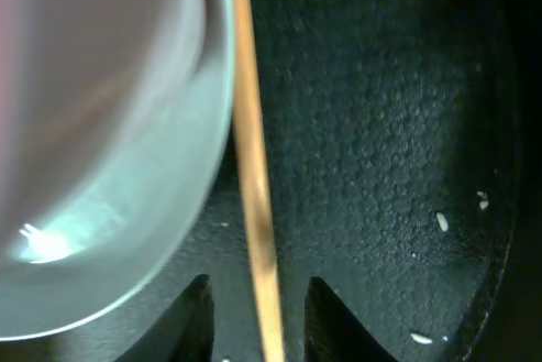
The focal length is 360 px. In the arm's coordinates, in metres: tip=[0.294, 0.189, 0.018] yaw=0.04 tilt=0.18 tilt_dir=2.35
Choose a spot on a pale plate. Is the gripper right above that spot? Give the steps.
Pale plate: pixel (125, 208)
Where the gripper would land: (259, 258)
Error right in the picture ≈ -0.042 m
Error up in the picture ≈ 0.015 m
Picture right, in the arm's axes = (cos(yaw), sin(yaw)) = (cos(0.04), sin(0.04)) = (0.999, 0.040)
Picture up, in the arm's axes = (-sin(yaw), cos(yaw)) = (-0.040, 0.999)
Move = error right × picture right + error up × picture up = -0.042 × (0.999, 0.040) + 0.015 × (-0.040, 0.999) = (-0.043, 0.013) m
Goal = tip + move = (0.294, 0.189) + (-0.043, 0.013) = (0.251, 0.202) m
Distance to move = √((-0.043)² + 0.013²) = 0.045 m
Lined up (within 0.02 m)? 0.045 ≥ 0.02, so no
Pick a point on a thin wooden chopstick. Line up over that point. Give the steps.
Thin wooden chopstick: pixel (254, 164)
Where the gripper would land: (259, 258)
Error right in the picture ≈ -0.002 m
Error up in the picture ≈ 0.031 m
Picture right, in the arm's axes = (cos(yaw), sin(yaw)) = (cos(0.04), sin(0.04)) = (0.999, 0.040)
Picture up, in the arm's axes = (-sin(yaw), cos(yaw)) = (-0.040, 0.999)
Move = error right × picture right + error up × picture up = -0.002 × (0.999, 0.040) + 0.031 × (-0.040, 0.999) = (-0.003, 0.031) m
Goal = tip + move = (0.294, 0.189) + (-0.003, 0.031) = (0.291, 0.220) m
Distance to move = √((-0.003)² + 0.031²) = 0.031 m
Lined up before the move (within 0.02 m)? 0.031 ≥ 0.02, so no
